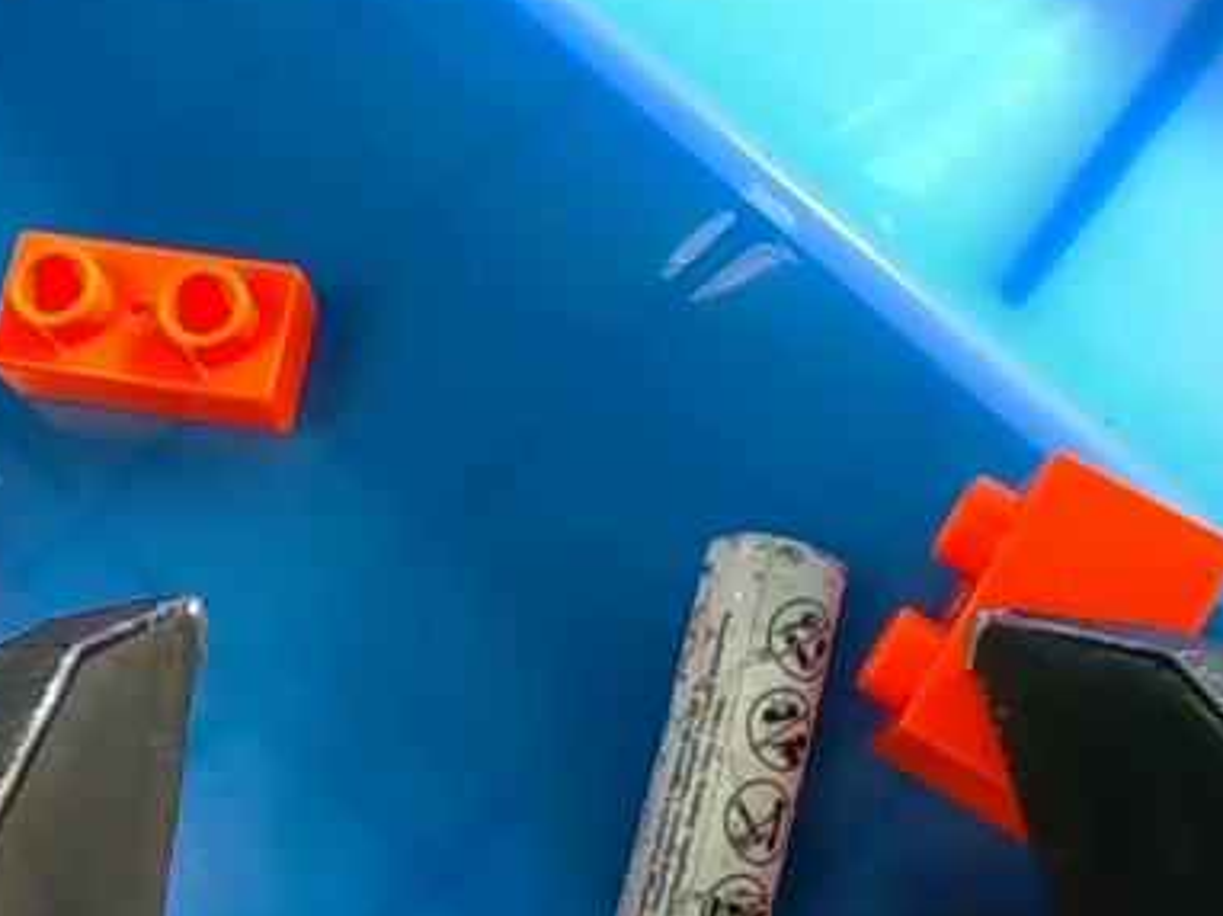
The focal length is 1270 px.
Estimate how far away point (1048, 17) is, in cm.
14.8
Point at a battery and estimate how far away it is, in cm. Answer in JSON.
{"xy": [760, 632], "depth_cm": 12.7}
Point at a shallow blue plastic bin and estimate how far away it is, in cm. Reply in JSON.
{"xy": [619, 337], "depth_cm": 14.2}
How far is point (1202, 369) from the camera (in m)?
0.135
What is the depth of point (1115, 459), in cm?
13.2
